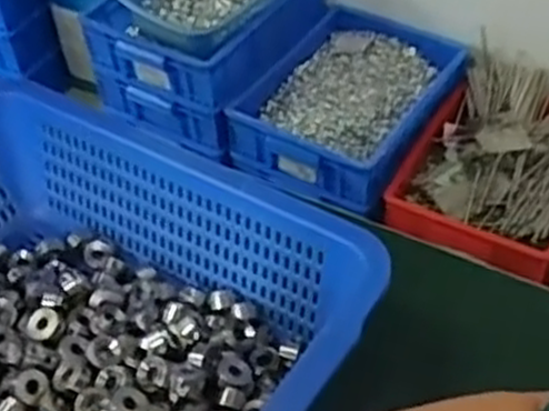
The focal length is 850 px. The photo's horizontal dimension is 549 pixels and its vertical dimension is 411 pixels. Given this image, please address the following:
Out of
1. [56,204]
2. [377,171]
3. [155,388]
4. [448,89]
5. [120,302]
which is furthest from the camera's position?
[448,89]

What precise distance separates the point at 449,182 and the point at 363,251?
3.612ft

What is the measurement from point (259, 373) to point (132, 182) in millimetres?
146

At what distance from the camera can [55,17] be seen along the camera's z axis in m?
1.981

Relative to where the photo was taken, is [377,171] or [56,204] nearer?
[56,204]

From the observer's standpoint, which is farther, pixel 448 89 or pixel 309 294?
pixel 448 89

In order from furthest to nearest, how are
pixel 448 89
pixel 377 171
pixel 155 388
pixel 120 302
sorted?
pixel 448 89 > pixel 377 171 > pixel 120 302 > pixel 155 388

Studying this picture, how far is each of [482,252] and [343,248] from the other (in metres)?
1.017

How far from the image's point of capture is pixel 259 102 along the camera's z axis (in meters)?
1.689

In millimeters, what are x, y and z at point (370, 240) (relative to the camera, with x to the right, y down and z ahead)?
(52, 19, 456)

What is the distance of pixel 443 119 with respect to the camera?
1654mm

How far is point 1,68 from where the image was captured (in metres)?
1.958

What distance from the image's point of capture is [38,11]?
1976 mm

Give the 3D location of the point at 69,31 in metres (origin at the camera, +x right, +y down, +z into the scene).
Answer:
(-0.473, -0.402, 1.997)

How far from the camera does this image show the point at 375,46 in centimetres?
177.9

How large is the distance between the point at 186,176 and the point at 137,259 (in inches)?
3.63

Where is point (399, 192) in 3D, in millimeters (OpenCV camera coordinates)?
(229, -23, 1552)

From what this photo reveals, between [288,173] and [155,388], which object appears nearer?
[155,388]

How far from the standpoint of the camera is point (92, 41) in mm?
1715

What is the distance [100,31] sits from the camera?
1.671m

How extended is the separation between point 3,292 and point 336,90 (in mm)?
1214

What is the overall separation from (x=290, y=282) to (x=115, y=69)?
129.8cm

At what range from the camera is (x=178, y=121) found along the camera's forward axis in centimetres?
168.7
